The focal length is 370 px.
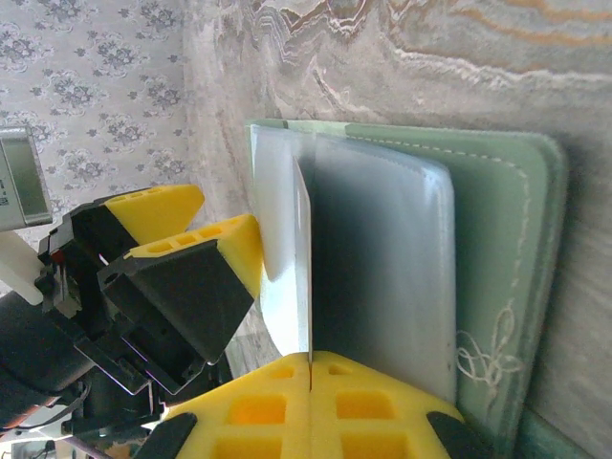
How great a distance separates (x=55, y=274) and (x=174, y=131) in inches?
19.58

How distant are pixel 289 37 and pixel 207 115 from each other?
245 mm

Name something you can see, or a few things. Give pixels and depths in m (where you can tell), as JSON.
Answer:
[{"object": "flat pale green card holder", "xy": [497, 250], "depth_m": 0.060}, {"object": "thin glossy black credit card", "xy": [301, 257]}]

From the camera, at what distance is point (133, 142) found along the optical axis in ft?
2.009

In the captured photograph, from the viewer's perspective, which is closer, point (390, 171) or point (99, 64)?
point (390, 171)

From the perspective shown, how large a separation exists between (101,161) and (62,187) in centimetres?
7.4

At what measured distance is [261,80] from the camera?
18.0cm

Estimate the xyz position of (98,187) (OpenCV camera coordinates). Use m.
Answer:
(-0.345, -0.070, 0.614)

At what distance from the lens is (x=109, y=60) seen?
56.2 cm

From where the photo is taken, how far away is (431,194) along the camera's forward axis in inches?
2.61

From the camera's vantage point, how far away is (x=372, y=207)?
0.279 ft

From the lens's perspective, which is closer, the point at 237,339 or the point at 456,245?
the point at 456,245

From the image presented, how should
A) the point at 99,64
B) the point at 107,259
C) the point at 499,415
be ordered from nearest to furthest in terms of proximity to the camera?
the point at 499,415
the point at 107,259
the point at 99,64

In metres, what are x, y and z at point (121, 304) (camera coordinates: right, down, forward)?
(-0.073, 0.029, 0.146)

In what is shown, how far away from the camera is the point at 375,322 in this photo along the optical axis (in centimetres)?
8.9

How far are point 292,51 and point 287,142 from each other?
38 millimetres

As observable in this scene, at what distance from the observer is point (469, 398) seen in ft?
0.221

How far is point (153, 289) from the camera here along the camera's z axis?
14.6 centimetres
